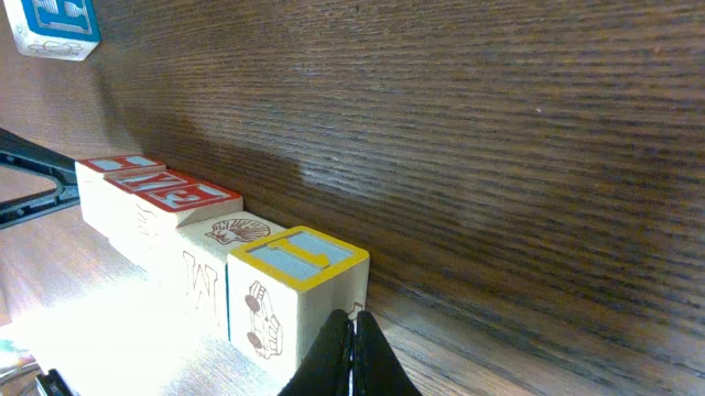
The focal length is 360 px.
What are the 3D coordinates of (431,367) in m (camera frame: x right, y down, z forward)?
(0.023, 0.048, 0.099)

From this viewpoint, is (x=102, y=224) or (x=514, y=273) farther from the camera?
(x=102, y=224)

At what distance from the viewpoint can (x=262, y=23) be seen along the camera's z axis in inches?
4.52

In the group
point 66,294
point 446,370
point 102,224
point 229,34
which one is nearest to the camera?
point 446,370

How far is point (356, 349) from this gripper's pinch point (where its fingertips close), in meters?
0.018

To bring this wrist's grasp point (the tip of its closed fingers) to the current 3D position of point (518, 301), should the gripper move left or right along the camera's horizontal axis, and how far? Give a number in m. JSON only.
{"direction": "right", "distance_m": 0.039}

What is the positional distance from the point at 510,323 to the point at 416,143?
0.048 metres

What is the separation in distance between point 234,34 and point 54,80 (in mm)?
221

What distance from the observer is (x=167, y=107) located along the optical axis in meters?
0.163

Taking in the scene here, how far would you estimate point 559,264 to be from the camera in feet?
0.243

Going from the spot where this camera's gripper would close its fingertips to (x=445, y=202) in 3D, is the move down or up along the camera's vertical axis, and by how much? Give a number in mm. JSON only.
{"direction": "up", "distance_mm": 33}

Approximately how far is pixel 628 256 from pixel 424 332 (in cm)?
5.2

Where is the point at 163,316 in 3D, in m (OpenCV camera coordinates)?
(-0.112, 0.072, 0.214)

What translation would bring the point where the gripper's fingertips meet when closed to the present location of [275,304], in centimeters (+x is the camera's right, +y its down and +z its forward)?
(-1.8, -0.9, -0.8)

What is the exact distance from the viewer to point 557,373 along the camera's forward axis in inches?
3.08

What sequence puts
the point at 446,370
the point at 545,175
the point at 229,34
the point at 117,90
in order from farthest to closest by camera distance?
the point at 117,90 > the point at 229,34 > the point at 446,370 > the point at 545,175

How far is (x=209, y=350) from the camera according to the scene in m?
0.184

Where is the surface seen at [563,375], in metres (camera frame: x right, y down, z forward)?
(0.047, 0.039, 0.078)

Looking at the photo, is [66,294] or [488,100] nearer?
[488,100]

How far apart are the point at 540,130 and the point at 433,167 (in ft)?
0.081

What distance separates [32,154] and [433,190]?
18.6 cm

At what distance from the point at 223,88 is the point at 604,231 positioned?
0.126 m

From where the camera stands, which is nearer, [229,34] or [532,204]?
[532,204]

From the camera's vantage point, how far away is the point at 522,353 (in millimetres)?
82

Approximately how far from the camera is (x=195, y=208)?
123mm

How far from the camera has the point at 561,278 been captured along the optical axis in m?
0.074

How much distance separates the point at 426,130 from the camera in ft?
0.285
